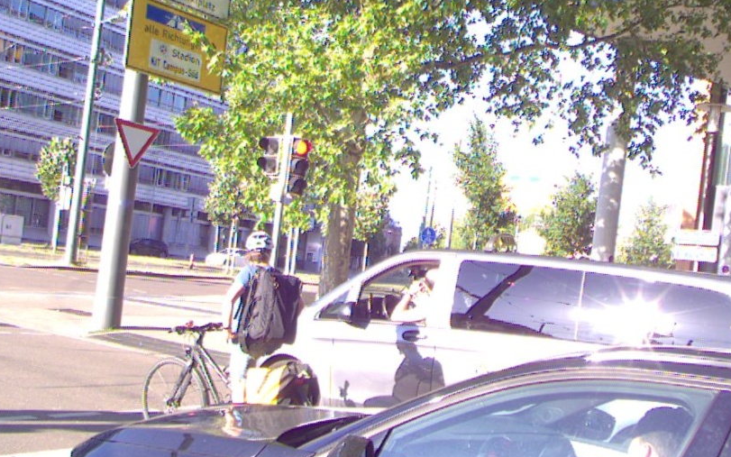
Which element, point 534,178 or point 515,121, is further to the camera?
point 534,178

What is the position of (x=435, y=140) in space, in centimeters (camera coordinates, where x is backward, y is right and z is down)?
(-1593, 127, -151)

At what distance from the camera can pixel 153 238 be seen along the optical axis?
263 feet

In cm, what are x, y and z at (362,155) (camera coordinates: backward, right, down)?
(-1615, -3, -125)

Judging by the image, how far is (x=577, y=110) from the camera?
19.0 metres

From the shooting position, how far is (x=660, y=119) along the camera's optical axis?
2248cm

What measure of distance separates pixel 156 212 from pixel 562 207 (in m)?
46.0

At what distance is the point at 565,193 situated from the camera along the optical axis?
44.2 m

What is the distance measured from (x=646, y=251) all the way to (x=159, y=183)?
43273 mm

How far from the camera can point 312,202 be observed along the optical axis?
51.8 ft

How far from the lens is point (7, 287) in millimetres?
22353

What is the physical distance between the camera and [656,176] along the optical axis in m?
19.8

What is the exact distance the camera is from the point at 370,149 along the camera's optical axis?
56.0 feet

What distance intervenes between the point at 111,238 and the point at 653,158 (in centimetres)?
6234

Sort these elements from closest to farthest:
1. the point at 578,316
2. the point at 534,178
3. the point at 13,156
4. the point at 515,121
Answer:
the point at 578,316, the point at 515,121, the point at 534,178, the point at 13,156

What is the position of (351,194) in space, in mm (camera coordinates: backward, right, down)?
(-15889, -230, -581)

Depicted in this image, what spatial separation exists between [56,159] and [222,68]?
3582 centimetres

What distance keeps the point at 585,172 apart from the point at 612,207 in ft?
50.8

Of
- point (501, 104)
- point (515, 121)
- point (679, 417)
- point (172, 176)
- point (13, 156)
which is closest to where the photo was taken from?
point (679, 417)

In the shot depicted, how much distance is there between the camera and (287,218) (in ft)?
51.9

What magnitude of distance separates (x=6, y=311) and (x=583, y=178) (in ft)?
110

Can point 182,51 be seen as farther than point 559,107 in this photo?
No

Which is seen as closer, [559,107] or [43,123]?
[559,107]
